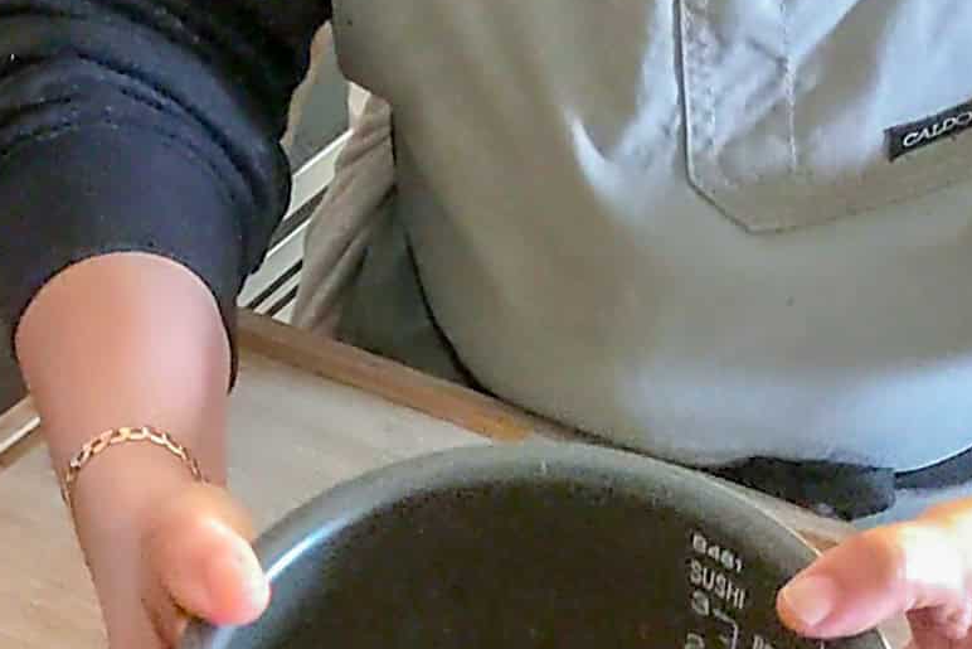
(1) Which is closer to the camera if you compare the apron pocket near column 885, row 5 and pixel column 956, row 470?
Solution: the apron pocket near column 885, row 5
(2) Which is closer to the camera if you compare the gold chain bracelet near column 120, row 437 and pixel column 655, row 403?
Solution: the gold chain bracelet near column 120, row 437
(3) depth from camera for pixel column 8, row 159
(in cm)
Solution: 116 centimeters
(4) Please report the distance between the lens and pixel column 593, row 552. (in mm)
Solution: 940 millimeters
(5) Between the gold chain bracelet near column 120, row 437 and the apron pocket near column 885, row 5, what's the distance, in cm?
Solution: 35 centimeters
